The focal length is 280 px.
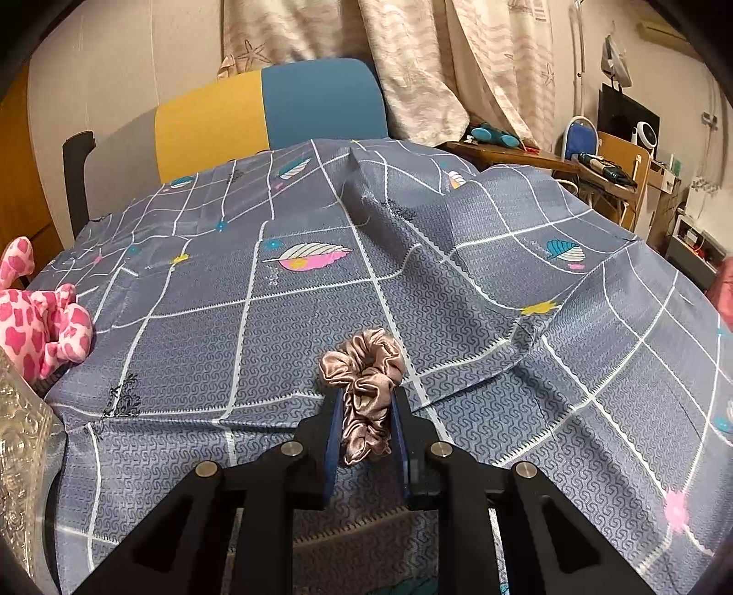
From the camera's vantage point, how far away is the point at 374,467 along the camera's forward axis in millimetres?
114

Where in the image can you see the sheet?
[458, 283]

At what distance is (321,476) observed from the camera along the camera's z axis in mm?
72

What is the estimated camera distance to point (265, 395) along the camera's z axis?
0.147m

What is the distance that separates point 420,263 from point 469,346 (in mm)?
78

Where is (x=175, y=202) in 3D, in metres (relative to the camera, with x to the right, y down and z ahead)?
(-0.424, -0.267, 0.491)

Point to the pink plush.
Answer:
(41, 329)

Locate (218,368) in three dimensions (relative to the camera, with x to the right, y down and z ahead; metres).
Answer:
(-0.094, 0.031, 0.164)

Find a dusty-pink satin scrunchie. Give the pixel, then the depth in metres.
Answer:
[366, 370], 0.138 metres

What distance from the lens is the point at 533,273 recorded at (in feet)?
0.729

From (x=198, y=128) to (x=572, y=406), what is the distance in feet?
3.309

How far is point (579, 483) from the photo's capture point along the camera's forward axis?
88mm

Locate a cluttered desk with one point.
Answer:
(572,159)

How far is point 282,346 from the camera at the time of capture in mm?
177

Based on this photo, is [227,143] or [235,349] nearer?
[235,349]

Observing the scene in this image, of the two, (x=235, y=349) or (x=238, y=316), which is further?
(x=238, y=316)

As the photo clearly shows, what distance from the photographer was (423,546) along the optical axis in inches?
3.32

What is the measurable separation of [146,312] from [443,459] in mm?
275

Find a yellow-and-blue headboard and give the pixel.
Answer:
[275,105]

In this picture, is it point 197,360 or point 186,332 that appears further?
point 186,332

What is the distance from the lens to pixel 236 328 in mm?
192

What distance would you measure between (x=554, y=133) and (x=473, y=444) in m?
1.827
